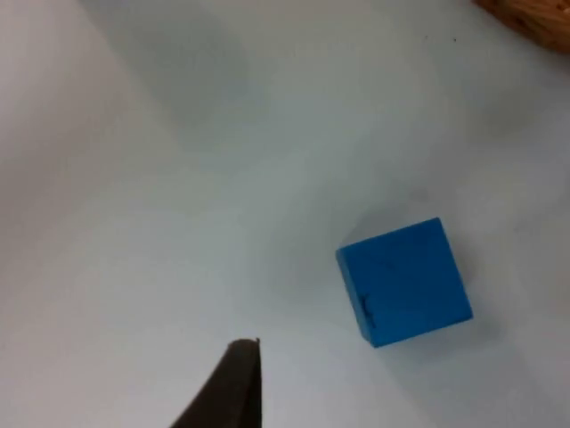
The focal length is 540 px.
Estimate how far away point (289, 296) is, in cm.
29.9
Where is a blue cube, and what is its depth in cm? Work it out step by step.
Position in the image: (403, 278)
Opposite edges: (388, 233), (420, 333)
Size in pixels = sqrt((420 - 388)**2 + (333 - 233)**2) = 105 px
True size ~ 4.8 cm
Depth = focal length * true size / size in pixels = 540 * 4.8 / 105 = 24.7 cm
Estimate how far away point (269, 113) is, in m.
0.31
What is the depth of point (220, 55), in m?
0.31
